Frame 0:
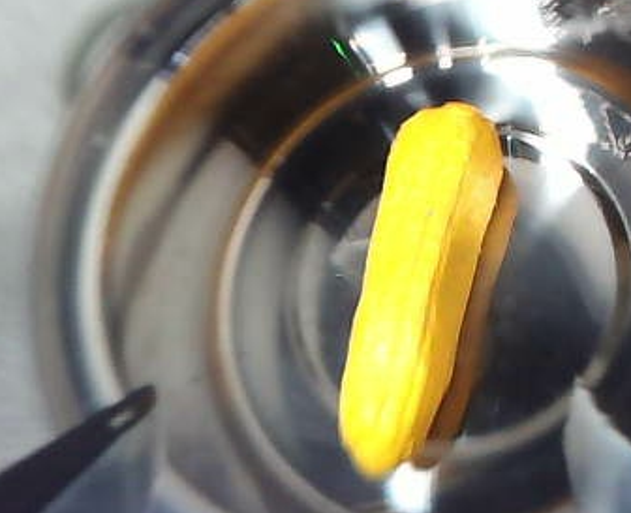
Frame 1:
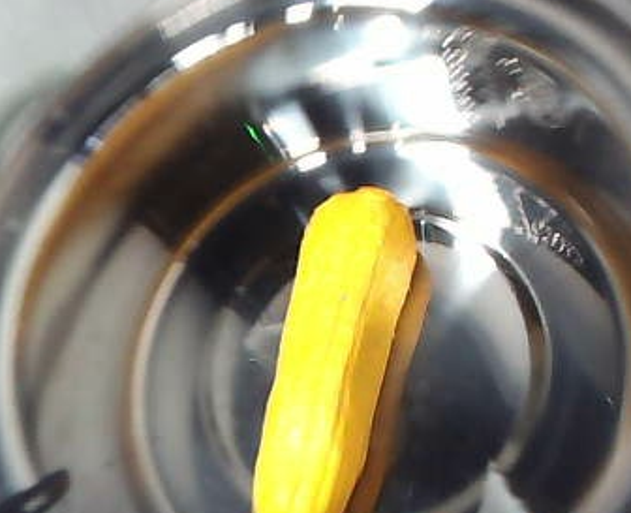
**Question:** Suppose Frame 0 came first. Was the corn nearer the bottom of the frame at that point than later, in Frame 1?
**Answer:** no

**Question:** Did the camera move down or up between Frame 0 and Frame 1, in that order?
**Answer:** up

